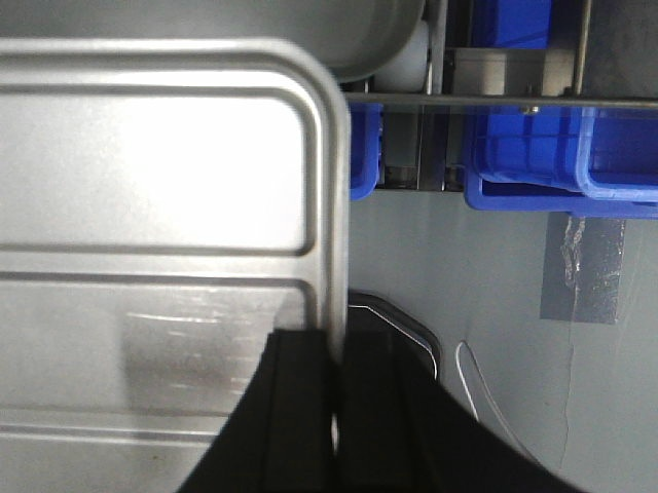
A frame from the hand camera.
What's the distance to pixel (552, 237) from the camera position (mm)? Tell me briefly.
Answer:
From the viewpoint of this photo, pixel (552, 237) is 1028 millimeters away.
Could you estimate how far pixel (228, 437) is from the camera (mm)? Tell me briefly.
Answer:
The range from the camera to pixel (228, 437) is 80 millimeters.
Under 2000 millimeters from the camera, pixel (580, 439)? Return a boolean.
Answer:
true
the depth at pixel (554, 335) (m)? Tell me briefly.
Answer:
In this image, the depth of pixel (554, 335) is roughly 1.003 meters.
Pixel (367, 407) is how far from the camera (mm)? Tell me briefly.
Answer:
From the lens, pixel (367, 407) is about 89 millimeters away.
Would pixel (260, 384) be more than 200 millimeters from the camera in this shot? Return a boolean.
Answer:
false
